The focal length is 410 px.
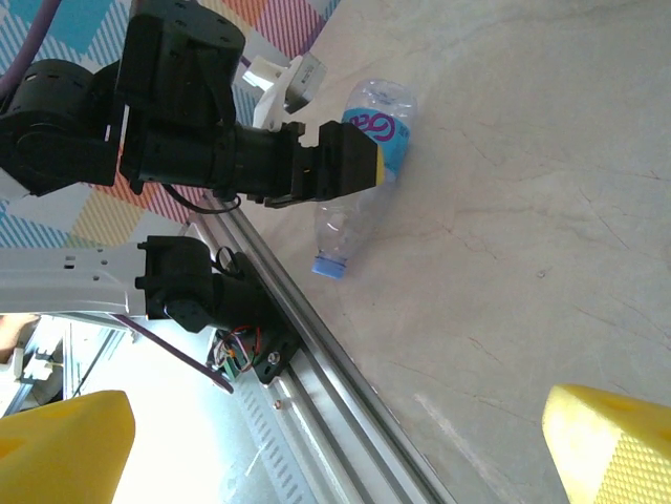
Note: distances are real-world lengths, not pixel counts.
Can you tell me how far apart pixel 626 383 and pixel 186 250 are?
15.16 inches

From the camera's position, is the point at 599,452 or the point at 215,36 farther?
the point at 215,36

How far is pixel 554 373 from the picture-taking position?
0.891 feet

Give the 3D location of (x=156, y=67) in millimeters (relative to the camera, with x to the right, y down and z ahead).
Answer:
(-104, -111, 245)

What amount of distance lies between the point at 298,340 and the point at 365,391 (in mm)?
104

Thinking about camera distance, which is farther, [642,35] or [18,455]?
[642,35]

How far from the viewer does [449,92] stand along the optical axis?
0.416 meters

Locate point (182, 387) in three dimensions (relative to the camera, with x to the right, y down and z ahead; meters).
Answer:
(-0.210, 0.191, 0.584)

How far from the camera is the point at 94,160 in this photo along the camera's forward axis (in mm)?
265

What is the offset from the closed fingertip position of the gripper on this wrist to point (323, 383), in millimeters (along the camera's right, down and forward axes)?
(-9, 93, 313)

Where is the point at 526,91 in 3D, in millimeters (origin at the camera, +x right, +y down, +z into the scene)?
(170, -140, 355)

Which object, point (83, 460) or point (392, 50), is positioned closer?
point (83, 460)

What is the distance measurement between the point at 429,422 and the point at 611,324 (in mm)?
146

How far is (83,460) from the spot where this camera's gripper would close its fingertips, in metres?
0.051

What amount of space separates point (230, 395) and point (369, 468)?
0.743 feet

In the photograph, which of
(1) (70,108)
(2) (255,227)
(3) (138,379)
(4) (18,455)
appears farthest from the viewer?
(3) (138,379)

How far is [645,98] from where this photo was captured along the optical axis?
0.287 m

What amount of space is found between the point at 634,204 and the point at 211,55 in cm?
29.0

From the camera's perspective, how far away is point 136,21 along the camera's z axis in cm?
23.5

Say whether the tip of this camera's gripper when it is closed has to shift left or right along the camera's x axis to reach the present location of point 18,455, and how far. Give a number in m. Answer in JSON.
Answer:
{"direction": "left", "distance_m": 0.050}

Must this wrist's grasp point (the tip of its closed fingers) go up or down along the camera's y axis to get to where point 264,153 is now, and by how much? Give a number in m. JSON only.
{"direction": "up", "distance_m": 0.111}

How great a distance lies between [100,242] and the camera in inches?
27.29

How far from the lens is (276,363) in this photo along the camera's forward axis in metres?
0.446

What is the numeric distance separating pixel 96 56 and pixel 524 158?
1.866 feet

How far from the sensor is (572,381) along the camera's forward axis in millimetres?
263

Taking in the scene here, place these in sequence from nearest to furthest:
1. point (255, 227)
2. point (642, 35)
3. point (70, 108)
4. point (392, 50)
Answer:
1. point (70, 108)
2. point (642, 35)
3. point (392, 50)
4. point (255, 227)

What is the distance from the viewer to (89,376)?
0.853 metres
